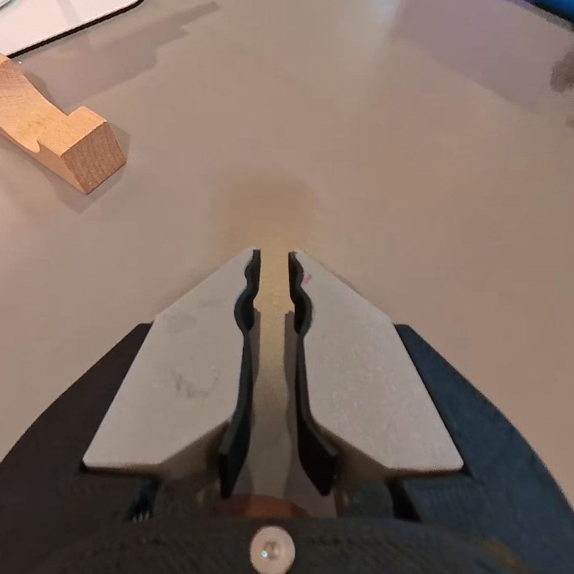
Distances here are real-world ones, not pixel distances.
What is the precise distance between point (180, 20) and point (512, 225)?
10.04 inches

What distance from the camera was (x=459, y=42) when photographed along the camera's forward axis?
26.5cm

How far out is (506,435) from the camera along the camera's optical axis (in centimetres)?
7.0

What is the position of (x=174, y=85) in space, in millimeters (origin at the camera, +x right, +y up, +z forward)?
(-72, 127, 236)

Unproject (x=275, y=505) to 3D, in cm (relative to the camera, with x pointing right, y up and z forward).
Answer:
(-0.5, -8.2, 14.3)

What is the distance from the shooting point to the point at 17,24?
248mm

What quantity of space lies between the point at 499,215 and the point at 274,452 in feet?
0.543

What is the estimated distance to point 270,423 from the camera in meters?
0.155

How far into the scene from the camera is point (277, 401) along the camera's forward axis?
0.159 meters

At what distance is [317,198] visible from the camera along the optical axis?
204mm

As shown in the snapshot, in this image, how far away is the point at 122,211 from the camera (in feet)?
0.638

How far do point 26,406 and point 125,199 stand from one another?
0.108 m

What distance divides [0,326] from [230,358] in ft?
0.465

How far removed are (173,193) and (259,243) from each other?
0.056 m

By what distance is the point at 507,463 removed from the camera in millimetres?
66

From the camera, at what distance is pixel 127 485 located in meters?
0.060

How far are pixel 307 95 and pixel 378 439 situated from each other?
0.732ft

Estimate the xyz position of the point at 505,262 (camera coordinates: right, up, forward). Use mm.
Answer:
(108, 12, 192)
